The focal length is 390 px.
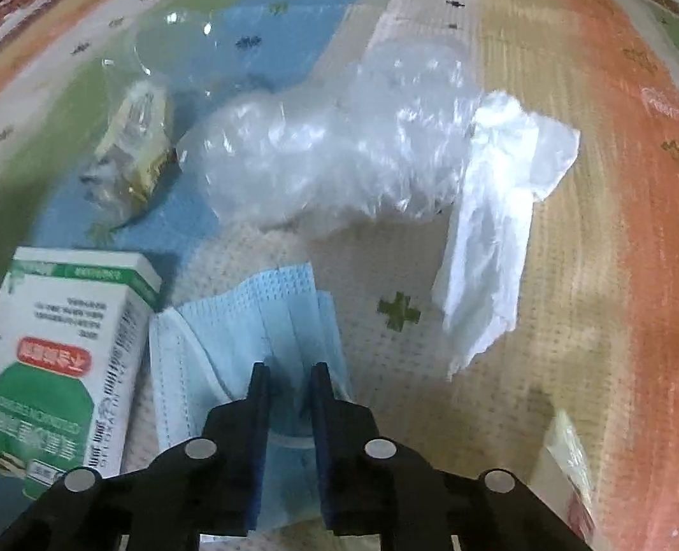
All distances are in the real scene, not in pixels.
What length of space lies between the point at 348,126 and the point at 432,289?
71mm

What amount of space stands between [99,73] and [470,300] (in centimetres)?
32.3

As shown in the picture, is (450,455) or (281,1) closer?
(450,455)

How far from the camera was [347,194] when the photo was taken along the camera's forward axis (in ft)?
0.45

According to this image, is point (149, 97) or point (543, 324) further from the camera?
point (149, 97)

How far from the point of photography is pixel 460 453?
0.411ft

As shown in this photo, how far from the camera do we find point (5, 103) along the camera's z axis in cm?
25.1

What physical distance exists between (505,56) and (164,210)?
0.827 feet

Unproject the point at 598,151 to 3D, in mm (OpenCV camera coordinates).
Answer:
(162, -75, 194)

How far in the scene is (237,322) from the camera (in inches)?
5.34

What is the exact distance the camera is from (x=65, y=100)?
0.775ft

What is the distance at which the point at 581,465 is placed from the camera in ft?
0.39

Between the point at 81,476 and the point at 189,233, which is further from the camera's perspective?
the point at 189,233

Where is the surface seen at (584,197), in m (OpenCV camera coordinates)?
(0.134, -0.042, 0.179)

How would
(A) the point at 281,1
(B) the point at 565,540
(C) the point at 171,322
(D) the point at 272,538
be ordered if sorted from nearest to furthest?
(B) the point at 565,540 → (D) the point at 272,538 → (C) the point at 171,322 → (A) the point at 281,1

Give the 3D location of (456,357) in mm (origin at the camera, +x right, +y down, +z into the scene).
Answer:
(44, 30, 140)

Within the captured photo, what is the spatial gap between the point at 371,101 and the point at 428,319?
0.08 meters

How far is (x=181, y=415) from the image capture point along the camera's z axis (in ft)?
0.41

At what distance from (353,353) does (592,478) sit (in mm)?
114

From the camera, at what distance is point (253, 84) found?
22.2cm

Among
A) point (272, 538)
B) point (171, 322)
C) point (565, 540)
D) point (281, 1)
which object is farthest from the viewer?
point (281, 1)

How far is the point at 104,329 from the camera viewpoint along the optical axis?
11.6 cm

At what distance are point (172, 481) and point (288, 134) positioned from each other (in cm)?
10.8
